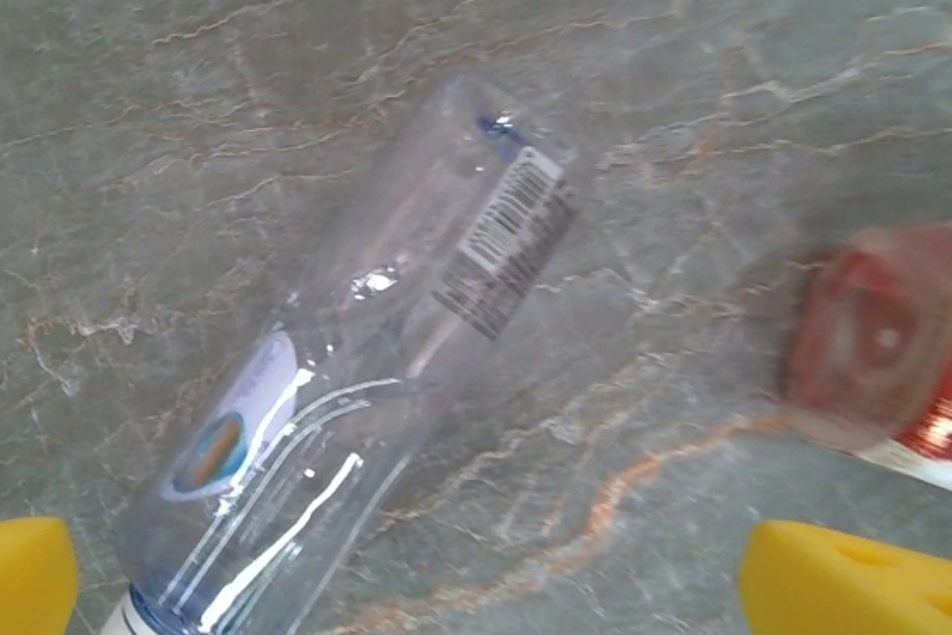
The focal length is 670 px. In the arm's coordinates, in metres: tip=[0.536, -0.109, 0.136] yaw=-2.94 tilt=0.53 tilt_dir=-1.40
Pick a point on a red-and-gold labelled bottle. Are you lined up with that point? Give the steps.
Red-and-gold labelled bottle: pixel (870, 355)
Going straight down, the gripper lands at: (406, 460)
Gap right in the image ≈ 0.121 m
Gap up in the image ≈ 0.024 m
Image right, in the arm's axes = (cos(yaw), sin(yaw)) = (cos(-2.94), sin(-2.94)) = (-0.980, -0.200)
Image up, in the arm's axes = (-sin(yaw), cos(yaw)) = (0.200, -0.980)
Move = gap right × image right + gap up × image up = 0.121 × (-0.980, -0.200) + 0.024 × (0.200, -0.980) = (-0.114, -0.048) m
Target = tip + move = (0.536, -0.109) + (-0.114, -0.048) = (0.422, -0.157) m
Length of the move = √((-0.114)² + (-0.048)²) = 0.124 m
Lined up (within 0.02 m)? 0.124 ≥ 0.02, so no
